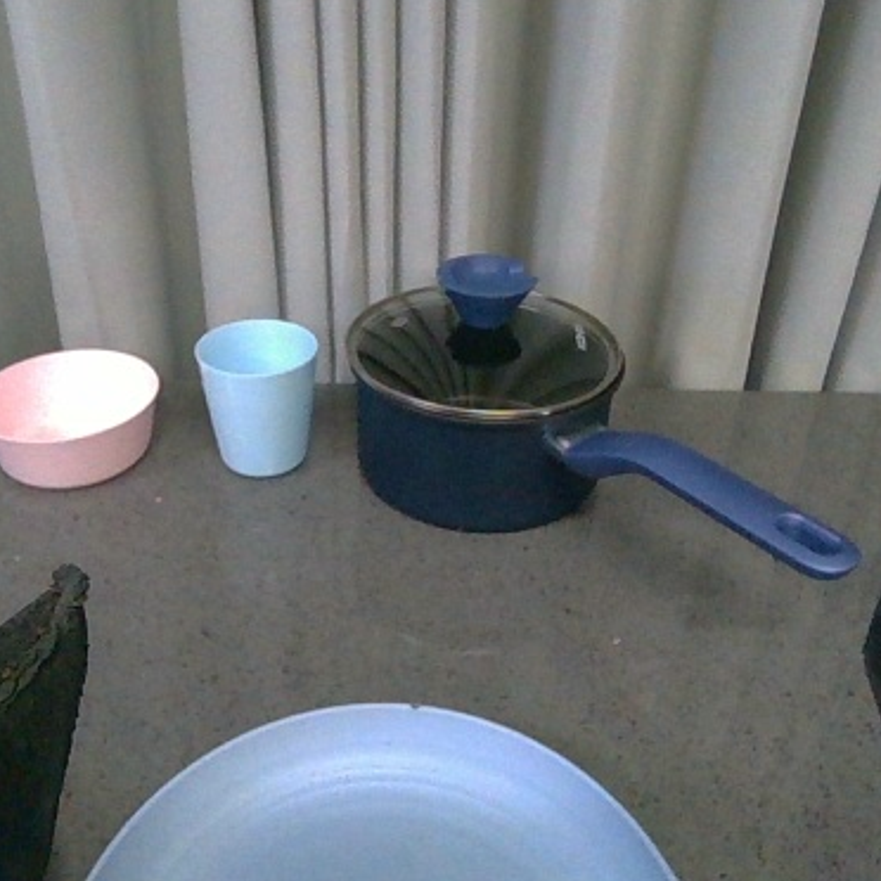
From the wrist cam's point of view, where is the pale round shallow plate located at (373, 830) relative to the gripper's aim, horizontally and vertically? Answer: Left 16 mm / down 269 mm
